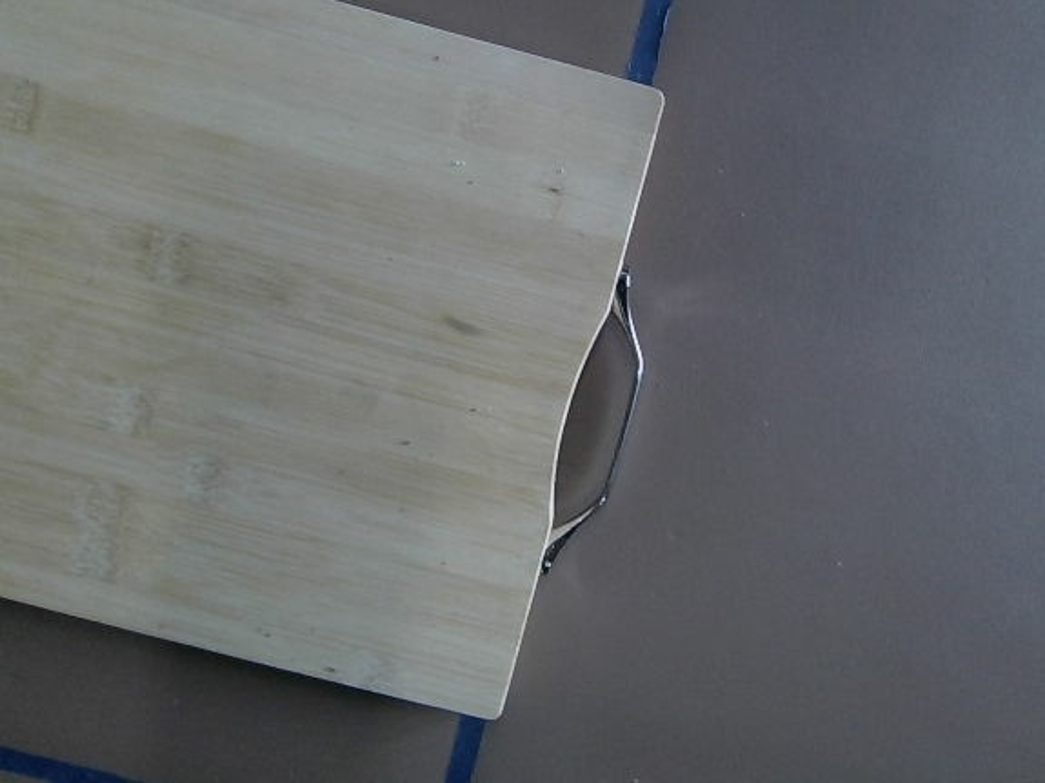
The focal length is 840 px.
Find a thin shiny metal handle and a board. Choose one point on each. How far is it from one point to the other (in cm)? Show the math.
Thin shiny metal handle: pixel (620, 309), depth ~ 31.4 cm
Board: pixel (313, 233), depth ~ 29.9 cm
Offset across the image ~ 11.3 cm
Depth offset = 31.4 - 29.9 = 1.5 cm
Distance = sqrt(offset across the image**2 + depth offset**2) = sqrt(11.3**2 + 1.5**2) = 11.4 cm
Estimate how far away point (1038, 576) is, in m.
0.33
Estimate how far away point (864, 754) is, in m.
0.33
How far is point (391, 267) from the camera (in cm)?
30.1
